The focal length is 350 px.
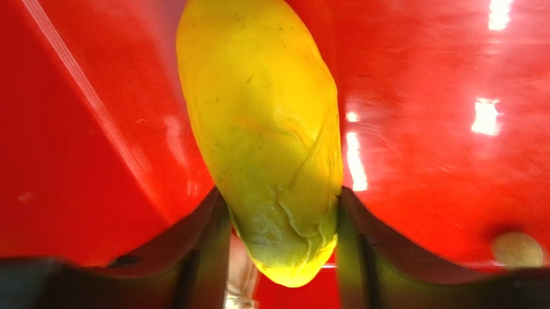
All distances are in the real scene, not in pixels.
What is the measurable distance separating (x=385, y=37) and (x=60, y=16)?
0.112 meters

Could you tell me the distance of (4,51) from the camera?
115mm

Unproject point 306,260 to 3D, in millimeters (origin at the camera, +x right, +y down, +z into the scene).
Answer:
(12, 39, 130)

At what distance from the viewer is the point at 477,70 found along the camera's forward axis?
0.123m

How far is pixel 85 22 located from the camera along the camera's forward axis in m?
0.125

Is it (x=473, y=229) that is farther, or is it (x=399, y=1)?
(x=473, y=229)

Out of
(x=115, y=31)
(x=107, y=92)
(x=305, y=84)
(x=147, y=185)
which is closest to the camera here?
(x=305, y=84)

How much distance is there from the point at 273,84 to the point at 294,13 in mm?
24

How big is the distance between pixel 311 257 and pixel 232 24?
84mm

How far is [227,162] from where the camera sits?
11.4 cm

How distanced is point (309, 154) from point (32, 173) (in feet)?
0.314

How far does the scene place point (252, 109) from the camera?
10.4cm

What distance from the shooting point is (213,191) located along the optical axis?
129 mm

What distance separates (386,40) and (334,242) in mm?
75

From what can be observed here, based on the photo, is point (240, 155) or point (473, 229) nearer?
point (240, 155)

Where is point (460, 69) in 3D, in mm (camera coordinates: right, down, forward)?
(67, -31, 123)

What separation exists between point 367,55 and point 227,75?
53mm

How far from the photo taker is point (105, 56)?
135mm

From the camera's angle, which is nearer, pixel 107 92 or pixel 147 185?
pixel 107 92

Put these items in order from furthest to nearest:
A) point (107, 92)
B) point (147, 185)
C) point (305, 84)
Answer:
point (147, 185)
point (107, 92)
point (305, 84)

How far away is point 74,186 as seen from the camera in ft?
0.469

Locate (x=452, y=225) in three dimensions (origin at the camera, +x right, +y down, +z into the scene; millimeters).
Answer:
(98, 39, 190)

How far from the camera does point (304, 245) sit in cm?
12.6
